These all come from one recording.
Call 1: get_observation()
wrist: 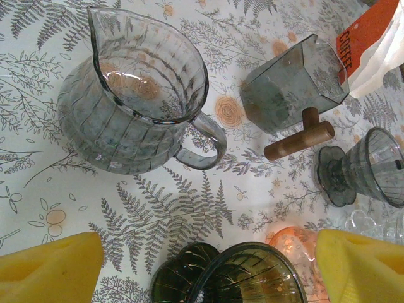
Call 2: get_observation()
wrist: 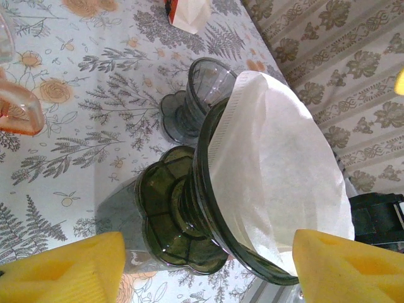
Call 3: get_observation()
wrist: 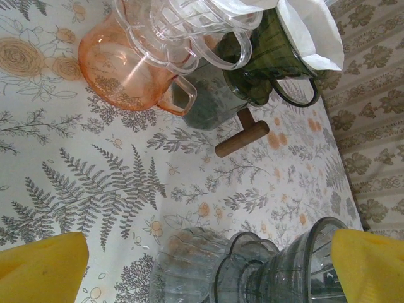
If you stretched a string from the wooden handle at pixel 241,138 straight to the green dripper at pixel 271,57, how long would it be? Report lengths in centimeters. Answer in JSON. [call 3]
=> {"value_cm": 10.7}
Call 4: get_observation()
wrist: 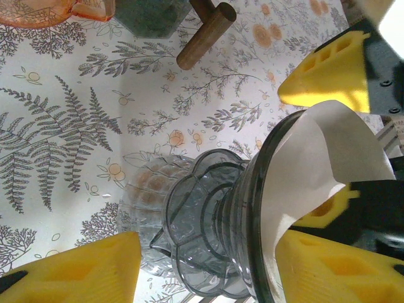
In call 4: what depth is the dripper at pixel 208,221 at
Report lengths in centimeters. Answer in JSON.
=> {"value_cm": 14.7}
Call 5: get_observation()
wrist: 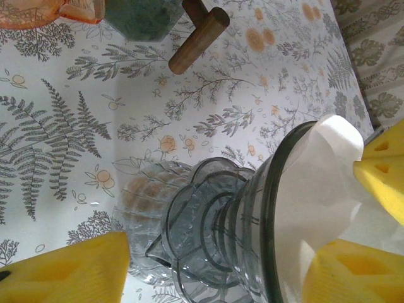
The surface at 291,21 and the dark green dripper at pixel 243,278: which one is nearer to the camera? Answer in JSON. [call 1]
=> {"value": "dark green dripper at pixel 243,278"}
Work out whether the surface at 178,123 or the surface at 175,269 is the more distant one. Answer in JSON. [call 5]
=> {"value": "surface at 178,123"}
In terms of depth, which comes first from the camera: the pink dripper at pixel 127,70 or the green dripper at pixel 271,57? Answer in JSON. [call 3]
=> {"value": "green dripper"}
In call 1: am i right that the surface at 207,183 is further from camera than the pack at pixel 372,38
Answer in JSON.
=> {"value": false}
